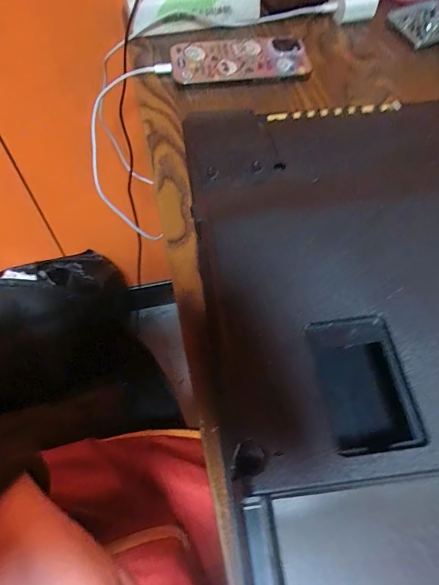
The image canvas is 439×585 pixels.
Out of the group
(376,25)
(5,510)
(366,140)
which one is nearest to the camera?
(5,510)

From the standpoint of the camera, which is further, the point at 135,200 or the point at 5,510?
the point at 135,200

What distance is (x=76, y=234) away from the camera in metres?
1.068

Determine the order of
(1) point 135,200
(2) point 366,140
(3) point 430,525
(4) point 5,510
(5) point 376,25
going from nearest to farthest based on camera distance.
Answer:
(3) point 430,525 < (4) point 5,510 < (2) point 366,140 < (5) point 376,25 < (1) point 135,200

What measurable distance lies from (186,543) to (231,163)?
31.7 centimetres

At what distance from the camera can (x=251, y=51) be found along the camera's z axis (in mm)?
408

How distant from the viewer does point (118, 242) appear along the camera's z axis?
106.8 cm

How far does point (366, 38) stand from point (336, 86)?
0.096 metres

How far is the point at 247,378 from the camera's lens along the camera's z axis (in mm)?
223

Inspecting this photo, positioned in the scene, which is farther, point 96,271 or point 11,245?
point 11,245

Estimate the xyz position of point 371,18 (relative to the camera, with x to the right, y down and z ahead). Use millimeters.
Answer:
(170, -308, 452)

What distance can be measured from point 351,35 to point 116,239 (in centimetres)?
75.8

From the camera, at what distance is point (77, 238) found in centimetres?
108.5

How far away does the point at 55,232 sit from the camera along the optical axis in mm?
1078

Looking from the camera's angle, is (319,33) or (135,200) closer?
(319,33)

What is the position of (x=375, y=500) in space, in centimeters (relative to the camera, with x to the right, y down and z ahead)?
(6.8, 9.0, 17.5)

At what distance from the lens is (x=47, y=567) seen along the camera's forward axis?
183mm

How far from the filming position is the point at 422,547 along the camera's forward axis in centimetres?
16.8

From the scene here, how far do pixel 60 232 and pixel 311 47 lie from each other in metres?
0.836

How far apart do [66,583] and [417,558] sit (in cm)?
15.2

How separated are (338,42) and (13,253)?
0.868 meters

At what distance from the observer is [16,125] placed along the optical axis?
0.732 meters

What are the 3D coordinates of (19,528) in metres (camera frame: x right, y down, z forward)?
(-0.097, 0.114, 0.194)
